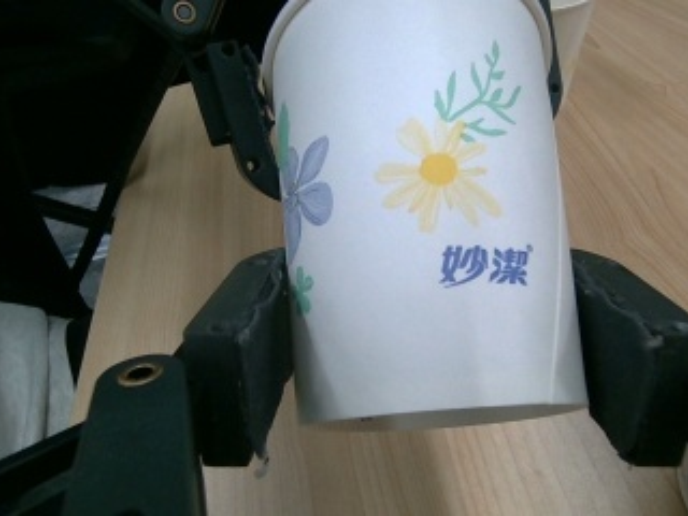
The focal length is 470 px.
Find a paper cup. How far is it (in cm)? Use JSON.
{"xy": [428, 250], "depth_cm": 7.1}
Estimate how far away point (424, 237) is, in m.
0.071
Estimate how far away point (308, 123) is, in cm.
7.8
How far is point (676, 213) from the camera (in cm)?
26.2
